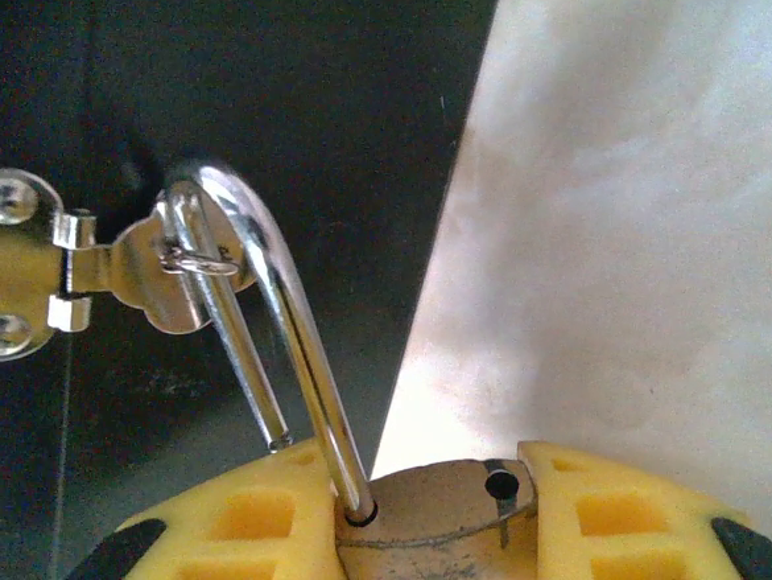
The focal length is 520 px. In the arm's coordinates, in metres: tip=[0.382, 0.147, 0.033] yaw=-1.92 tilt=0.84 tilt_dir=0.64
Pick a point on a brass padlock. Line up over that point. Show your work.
Brass padlock: pixel (425, 507)
Going straight down, the gripper lands at: (496, 433)
Offset right in the picture ≈ 0.013 m (measured in the arm's xy plane; from this camera angle, the point appears left of the landing spot)
Offset up in the picture ≈ 0.002 m
Picture right, in the arm's axes = (cos(yaw), sin(yaw)) = (cos(-1.92), sin(-1.92)) = (-0.342, -0.940)
Picture up, in the arm's axes = (-sin(yaw), cos(yaw)) = (0.940, -0.342)
Move = offset right × picture right + offset up × picture up = 0.013 × (-0.342, -0.940) + 0.002 × (0.940, -0.342) = (-0.003, -0.013) m
Goal = tip + move = (0.382, 0.147) + (-0.003, -0.013) = (0.379, 0.134) m
Distance to move = √((-0.003)² + (-0.013)²) = 0.013 m
Already lined up (within 0.02 m)? 0.013 < 0.02, so yes
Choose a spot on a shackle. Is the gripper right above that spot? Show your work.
Shackle: pixel (284, 296)
Going straight down, the gripper lands at: (496, 433)
Offset right in the picture ≈ 0.006 m (measured in the arm's xy plane; from this camera angle, the point appears left of the landing spot)
Offset up in the picture ≈ 0.033 m
Picture right, in the arm's axes = (cos(yaw), sin(yaw)) = (cos(-1.92), sin(-1.92)) = (-0.342, -0.940)
Picture up, in the arm's axes = (-sin(yaw), cos(yaw)) = (0.940, -0.342)
Move = offset right × picture right + offset up × picture up = 0.006 × (-0.342, -0.940) + 0.033 × (0.940, -0.342) = (0.029, -0.017) m
Goal = tip + move = (0.382, 0.147) + (0.029, -0.017) = (0.411, 0.130) m
Distance to move = √(0.029² + (-0.017)²) = 0.034 m
Lined up (within 0.02 m)? 0.034 ≥ 0.02, so no
